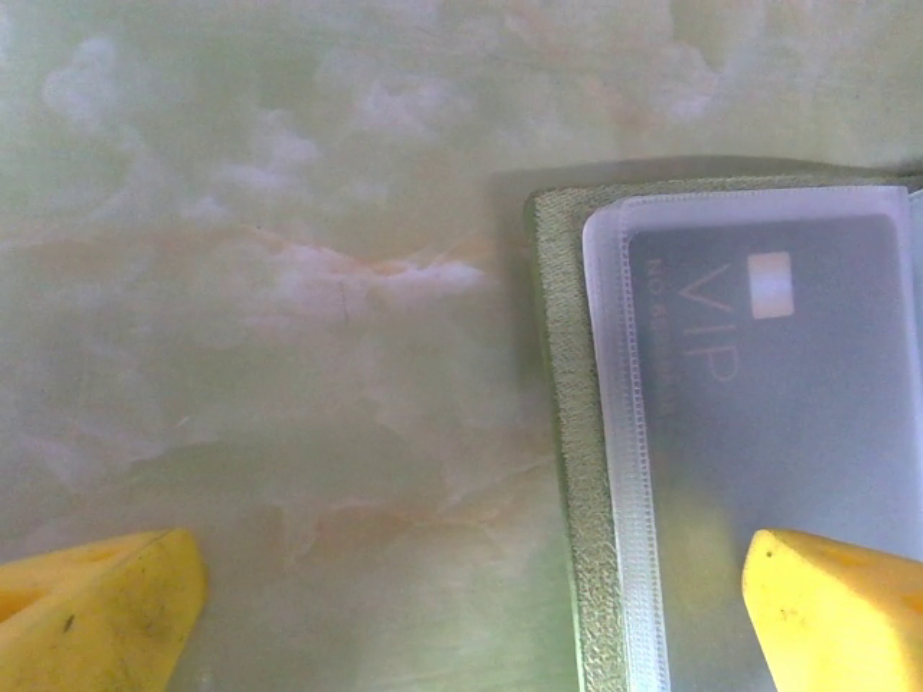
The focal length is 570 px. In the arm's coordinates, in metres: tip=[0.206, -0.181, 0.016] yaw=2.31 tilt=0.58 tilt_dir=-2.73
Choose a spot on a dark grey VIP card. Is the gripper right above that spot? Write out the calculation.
Dark grey VIP card: at (773, 325)
Where the gripper would land: (460, 512)
Offset right in the picture ≈ 0.053 m
Offset up in the picture ≈ 0.034 m
Picture right, in the arm's axes = (cos(yaw), sin(yaw)) = (cos(2.31), sin(2.31)) = (-0.674, 0.739)
Picture up, in the arm's axes = (-sin(yaw), cos(yaw)) = (-0.739, -0.674)
Move = offset right · picture right + offset up · picture up = 0.053 · (-0.674, 0.739) + 0.034 · (-0.739, -0.674) = (-0.061, 0.016) m
New position = tip + move = (0.206, -0.181) + (-0.061, 0.016) = (0.145, -0.165) m
Distance to move = √((-0.061)² + 0.016²) = 0.063 m
Lined up (within 0.02 m)? 0.063 ≥ 0.02, so no
